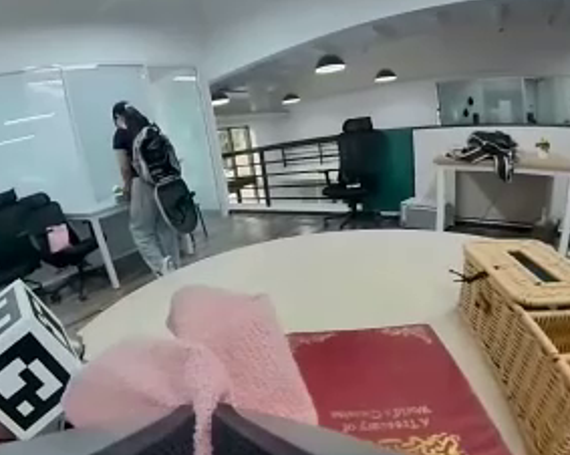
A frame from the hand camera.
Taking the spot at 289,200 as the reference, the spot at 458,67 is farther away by 0.8 metres.
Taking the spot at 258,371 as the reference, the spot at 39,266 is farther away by 2.1 metres.
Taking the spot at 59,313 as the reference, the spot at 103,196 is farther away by 1.1 metres.
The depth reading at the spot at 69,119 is 2.8 metres.
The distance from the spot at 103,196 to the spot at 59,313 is 1.6 metres.
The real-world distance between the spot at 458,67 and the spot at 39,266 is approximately 7.2 metres.
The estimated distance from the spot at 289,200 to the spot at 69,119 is 3.1 metres.
